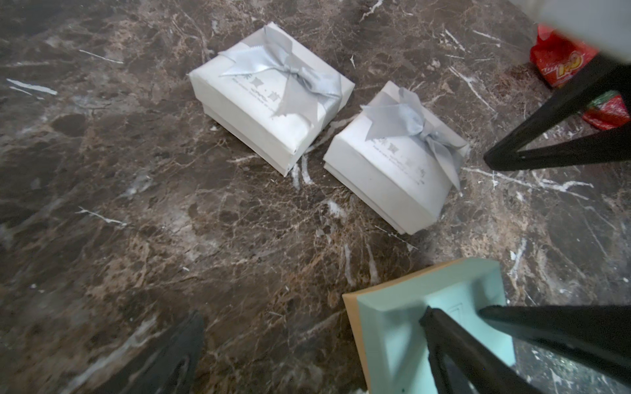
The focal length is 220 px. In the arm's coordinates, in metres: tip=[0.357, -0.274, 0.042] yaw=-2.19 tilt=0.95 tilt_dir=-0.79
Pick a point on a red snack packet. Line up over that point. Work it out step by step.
Red snack packet: pixel (559, 56)
Where the gripper would land: (299, 318)
Error right in the picture ≈ 0.327 m
Error up in the picture ≈ 0.279 m
Picture right, in the arm's axes = (cos(yaw), sin(yaw)) = (cos(-2.19), sin(-2.19)) = (-0.580, -0.814)
Picture up, in the arm's axes = (-sin(yaw), cos(yaw)) = (0.814, -0.580)
Move = error right × picture right + error up × picture up = 0.327 × (-0.580, -0.814) + 0.279 × (0.814, -0.580) = (0.037, -0.428) m
Target = tip + move = (0.357, -0.274) + (0.037, -0.428) = (0.394, -0.702) m
Length of the move = √(0.037² + (-0.428)²) = 0.430 m
Lined up before the move (within 0.02 m)? 0.430 ≥ 0.02, so no
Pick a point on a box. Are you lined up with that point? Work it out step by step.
Box: pixel (240, 100)
Where the gripper would land: (299, 318)
Error right in the picture ≈ -0.044 m
Error up in the picture ≈ 0.101 m
Picture right, in the arm's axes = (cos(yaw), sin(yaw)) = (cos(-2.19), sin(-2.19)) = (-0.580, -0.814)
Picture up, in the arm's axes = (-sin(yaw), cos(yaw)) = (0.814, -0.580)
Move = error right × picture right + error up × picture up = -0.044 × (-0.580, -0.814) + 0.101 × (0.814, -0.580) = (0.108, -0.023) m
Target = tip + move = (0.357, -0.274) + (0.108, -0.023) = (0.465, -0.297) m
Length of the move = √(0.108² + (-0.023)²) = 0.110 m
Lined up (within 0.02 m)? 0.110 ≥ 0.02, so no
